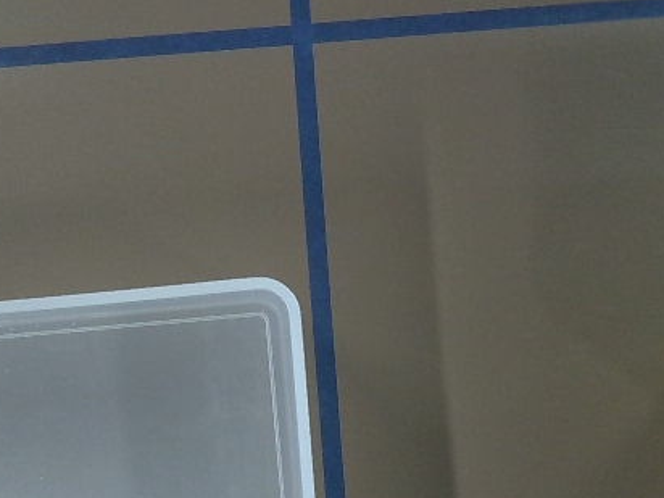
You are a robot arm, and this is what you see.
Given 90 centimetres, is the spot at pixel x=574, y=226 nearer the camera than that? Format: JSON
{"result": true}
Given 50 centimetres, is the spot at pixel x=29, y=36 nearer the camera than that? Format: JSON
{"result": true}
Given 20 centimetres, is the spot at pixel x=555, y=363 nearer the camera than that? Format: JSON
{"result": false}
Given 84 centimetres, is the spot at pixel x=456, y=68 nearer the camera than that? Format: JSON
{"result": true}
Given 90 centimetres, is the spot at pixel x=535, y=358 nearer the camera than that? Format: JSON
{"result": true}
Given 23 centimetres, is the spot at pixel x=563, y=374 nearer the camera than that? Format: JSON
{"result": false}
